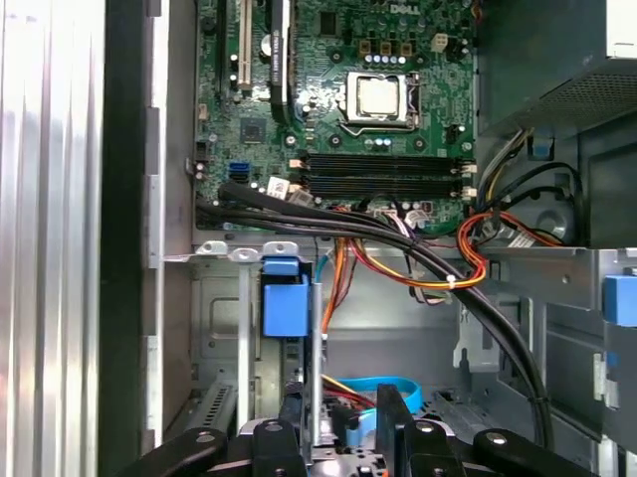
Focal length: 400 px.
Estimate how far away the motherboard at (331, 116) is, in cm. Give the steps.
True span ≈ 24.1 cm
Opposite edges: (197, 116), (472, 116)
Apparent span = 472 - 197 = 275 px
Distance = focal length × true span / apparent span = 400 × 24.1 / 275 = 35.1 cm
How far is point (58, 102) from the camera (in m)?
0.343
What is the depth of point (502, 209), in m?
0.353
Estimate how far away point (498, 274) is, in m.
0.310
